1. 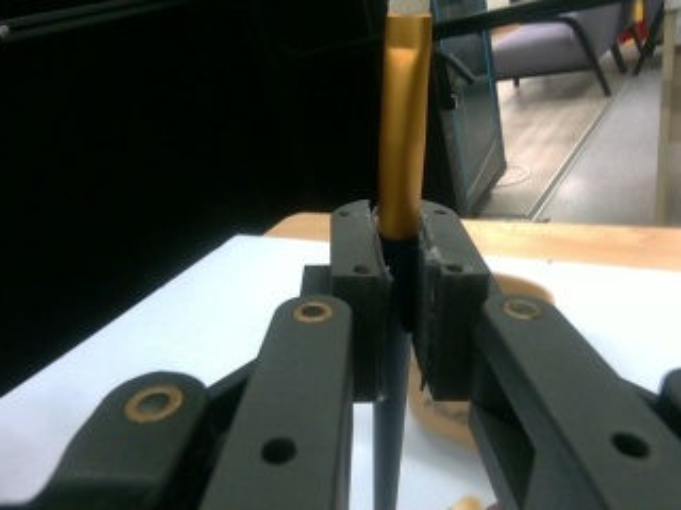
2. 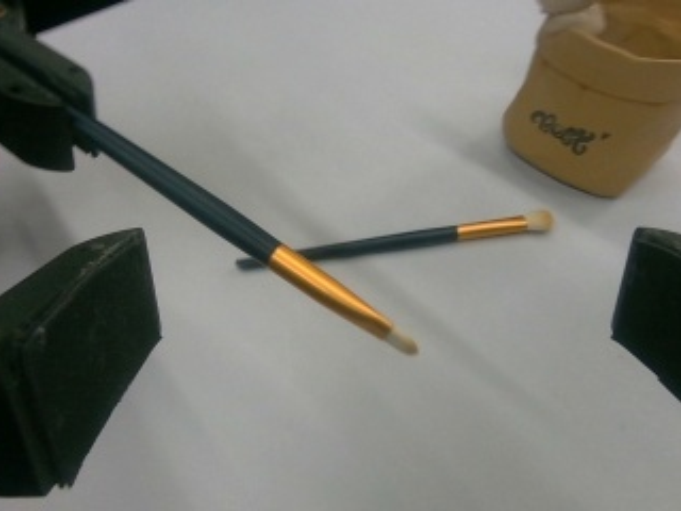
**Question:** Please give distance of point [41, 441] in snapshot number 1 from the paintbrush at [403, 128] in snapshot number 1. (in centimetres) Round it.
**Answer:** 41 centimetres

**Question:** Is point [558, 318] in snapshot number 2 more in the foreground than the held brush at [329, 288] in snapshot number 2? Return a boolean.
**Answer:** false

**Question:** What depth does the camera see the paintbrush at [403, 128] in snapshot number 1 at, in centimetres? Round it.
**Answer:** 9 centimetres

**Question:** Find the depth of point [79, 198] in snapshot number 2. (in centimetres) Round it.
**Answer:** 28 centimetres

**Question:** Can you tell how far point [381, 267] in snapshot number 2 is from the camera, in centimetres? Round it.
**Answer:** 22 centimetres

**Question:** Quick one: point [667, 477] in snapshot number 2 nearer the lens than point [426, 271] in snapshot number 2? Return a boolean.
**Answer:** true

